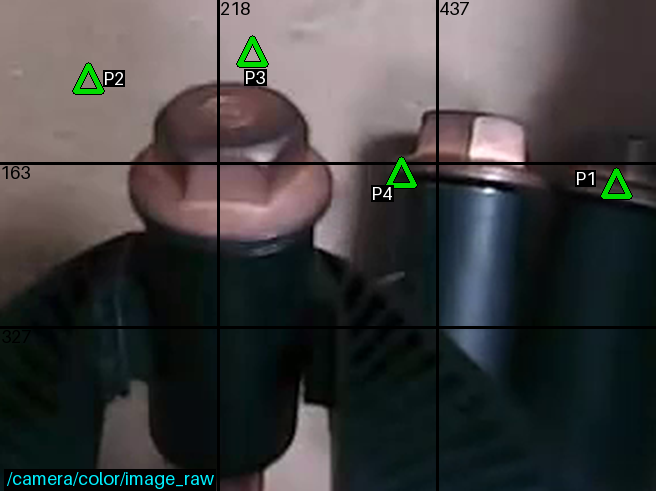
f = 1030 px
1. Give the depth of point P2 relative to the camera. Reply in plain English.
The camera is 155 millimeters from point P2.
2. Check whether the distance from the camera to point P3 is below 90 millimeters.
No.
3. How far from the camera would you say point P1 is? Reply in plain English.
144 millimeters or so.
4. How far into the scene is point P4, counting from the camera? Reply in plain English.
Roughly 148 millimeters from the viewpoint.
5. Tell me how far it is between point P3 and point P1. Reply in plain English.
About 56 millimeters apart.
